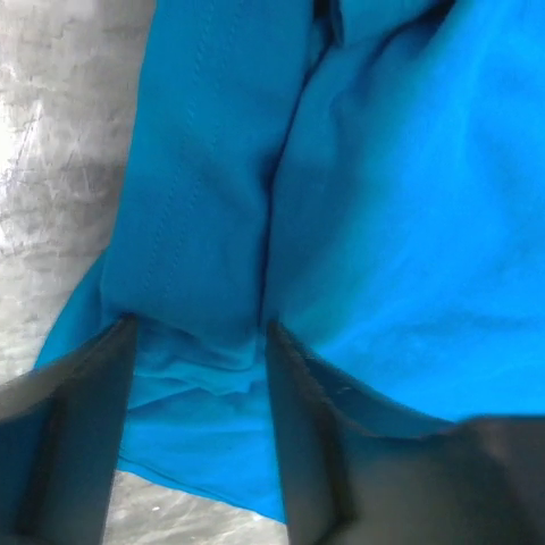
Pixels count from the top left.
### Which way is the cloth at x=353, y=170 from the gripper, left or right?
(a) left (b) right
b

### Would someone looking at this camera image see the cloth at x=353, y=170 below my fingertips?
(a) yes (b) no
b

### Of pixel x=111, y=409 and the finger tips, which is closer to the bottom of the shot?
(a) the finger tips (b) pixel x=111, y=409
b

